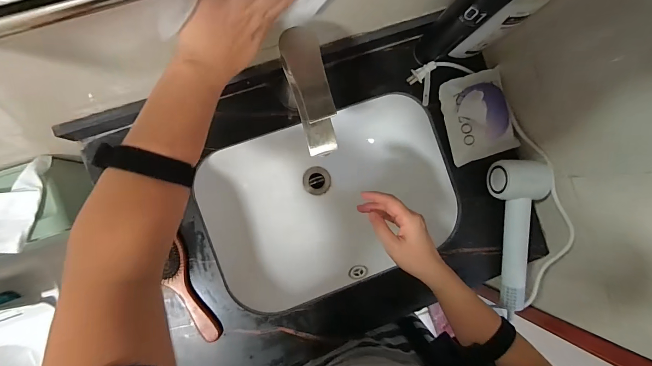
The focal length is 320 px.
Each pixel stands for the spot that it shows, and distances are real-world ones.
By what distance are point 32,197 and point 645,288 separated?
3.230ft

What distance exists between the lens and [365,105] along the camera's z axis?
0.663 m

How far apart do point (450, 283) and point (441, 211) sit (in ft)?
0.701

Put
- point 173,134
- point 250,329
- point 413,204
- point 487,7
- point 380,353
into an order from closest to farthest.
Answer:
point 173,134
point 487,7
point 250,329
point 380,353
point 413,204

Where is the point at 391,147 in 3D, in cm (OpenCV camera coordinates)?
(13.4, -7.3, 66.3)

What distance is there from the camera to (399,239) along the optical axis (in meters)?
0.443

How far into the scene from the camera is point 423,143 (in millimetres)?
625

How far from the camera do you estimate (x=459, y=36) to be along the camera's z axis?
486 mm

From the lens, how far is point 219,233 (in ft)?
1.966

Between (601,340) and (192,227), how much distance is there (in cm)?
71.8

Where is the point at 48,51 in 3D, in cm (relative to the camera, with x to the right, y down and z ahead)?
(-46.3, -22.1, 54.1)

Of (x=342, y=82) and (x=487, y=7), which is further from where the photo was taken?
(x=342, y=82)

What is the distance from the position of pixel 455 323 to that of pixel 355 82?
413mm

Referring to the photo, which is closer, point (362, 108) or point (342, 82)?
point (342, 82)

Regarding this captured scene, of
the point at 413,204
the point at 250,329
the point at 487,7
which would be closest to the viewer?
the point at 487,7

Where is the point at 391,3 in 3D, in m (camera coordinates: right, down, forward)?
(0.115, -0.317, 0.571)

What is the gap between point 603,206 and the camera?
0.508 metres

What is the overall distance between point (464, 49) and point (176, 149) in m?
0.498

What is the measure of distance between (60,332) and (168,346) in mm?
72

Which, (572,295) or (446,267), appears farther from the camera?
(572,295)

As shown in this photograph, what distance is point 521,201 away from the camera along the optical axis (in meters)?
0.558

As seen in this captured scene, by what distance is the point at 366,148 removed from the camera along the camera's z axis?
0.685 metres

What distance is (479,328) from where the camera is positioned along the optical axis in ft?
1.343
